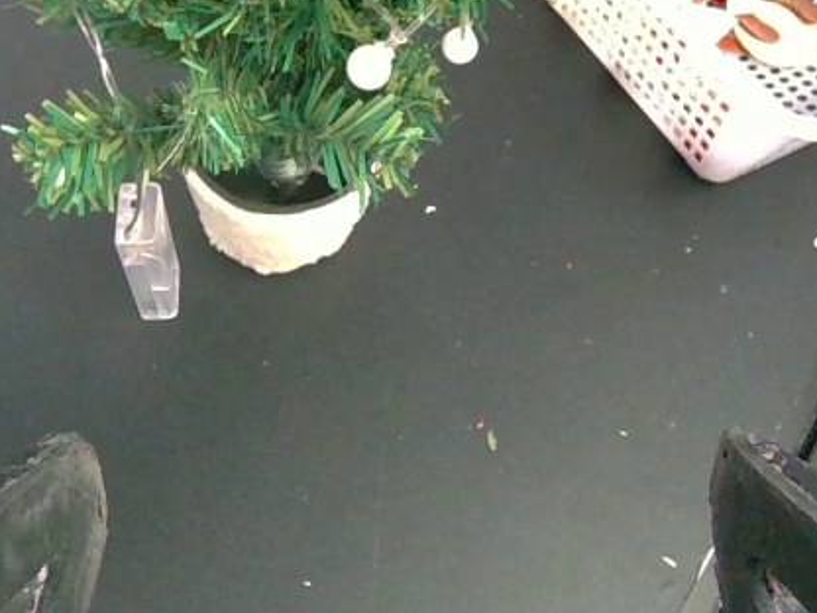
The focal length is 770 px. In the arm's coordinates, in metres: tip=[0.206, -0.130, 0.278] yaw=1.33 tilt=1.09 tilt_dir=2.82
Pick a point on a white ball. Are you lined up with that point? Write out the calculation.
White ball: pixel (372, 59)
Going straight down, the gripper lands: below the image
Error right in the image ≈ -0.001 m
Error up in the image ≈ 0.168 m
Image right, in the arm's axes = (cos(yaw), sin(yaw)) = (cos(1.33), sin(1.33)) = (0.238, 0.971)
Image up, in the arm's axes = (-sin(yaw), cos(yaw)) = (-0.971, 0.238)
Move = error right × image right + error up × image up = -0.001 × (0.238, 0.971) + 0.168 × (-0.971, 0.238) = (-0.163, 0.039) m
Target = tip + move = (0.206, -0.130) + (-0.163, 0.039) = (0.043, -0.091) m
Distance to move = √((-0.163)² + 0.039²) = 0.168 m
Lined up (within 0.02 m)? 0.168 ≥ 0.02, so no
